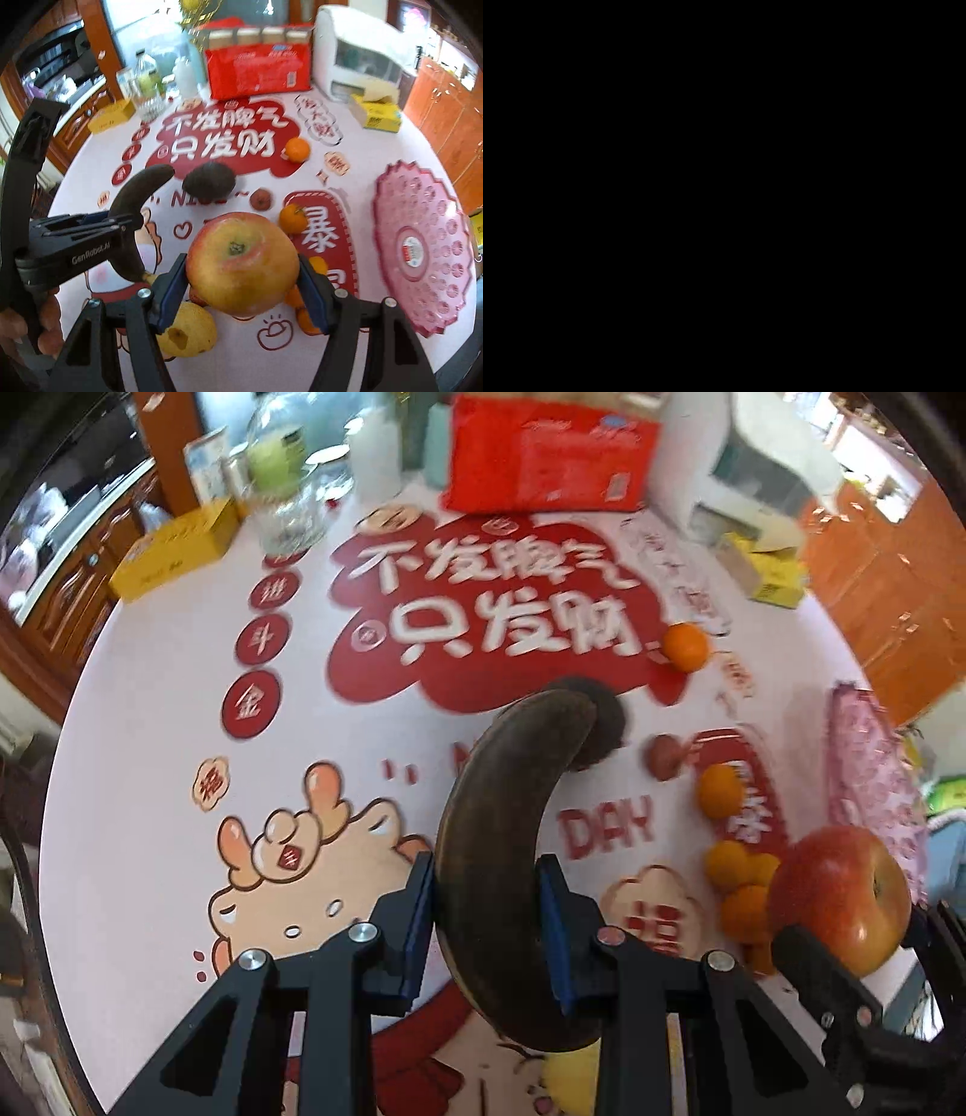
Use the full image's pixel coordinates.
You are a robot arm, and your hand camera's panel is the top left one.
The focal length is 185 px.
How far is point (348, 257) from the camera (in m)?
0.219
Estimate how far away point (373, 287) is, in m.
0.193
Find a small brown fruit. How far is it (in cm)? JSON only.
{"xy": [261, 199], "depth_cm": 24.6}
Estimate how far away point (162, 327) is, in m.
0.059
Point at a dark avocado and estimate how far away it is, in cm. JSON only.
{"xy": [209, 181], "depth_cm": 24.4}
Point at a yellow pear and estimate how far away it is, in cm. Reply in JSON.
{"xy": [187, 330], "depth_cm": 14.5}
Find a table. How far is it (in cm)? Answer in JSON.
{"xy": [211, 99], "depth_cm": 44.6}
